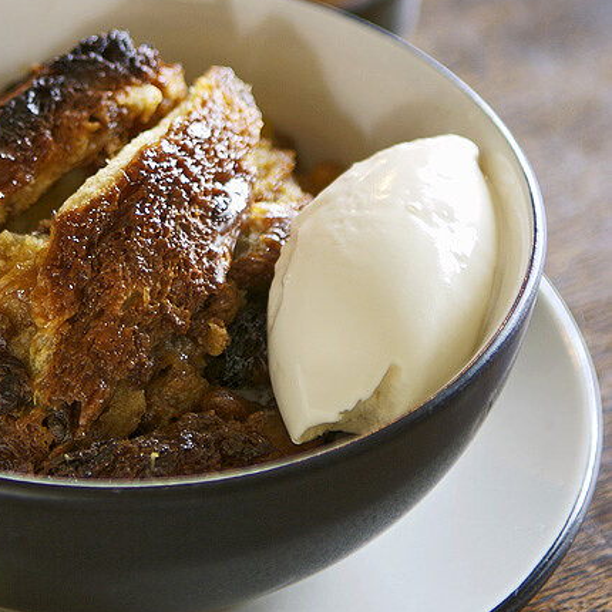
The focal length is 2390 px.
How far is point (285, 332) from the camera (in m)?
0.43
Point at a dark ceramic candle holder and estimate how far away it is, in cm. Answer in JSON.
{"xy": [363, 0], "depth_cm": 54.5}
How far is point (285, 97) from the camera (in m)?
0.51
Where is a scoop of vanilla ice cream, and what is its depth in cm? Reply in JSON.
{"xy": [380, 286], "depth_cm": 42.8}
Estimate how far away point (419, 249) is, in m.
0.43
